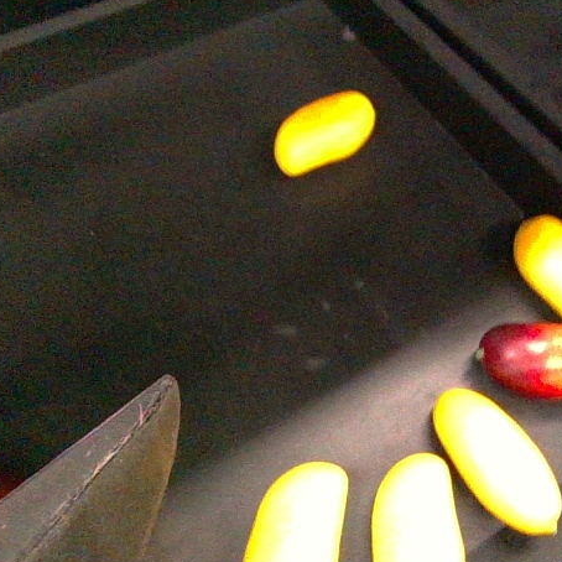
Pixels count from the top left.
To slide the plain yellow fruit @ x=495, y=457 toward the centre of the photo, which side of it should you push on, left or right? right
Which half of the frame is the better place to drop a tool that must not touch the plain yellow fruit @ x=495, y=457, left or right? left
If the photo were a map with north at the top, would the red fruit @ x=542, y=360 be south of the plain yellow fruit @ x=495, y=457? no
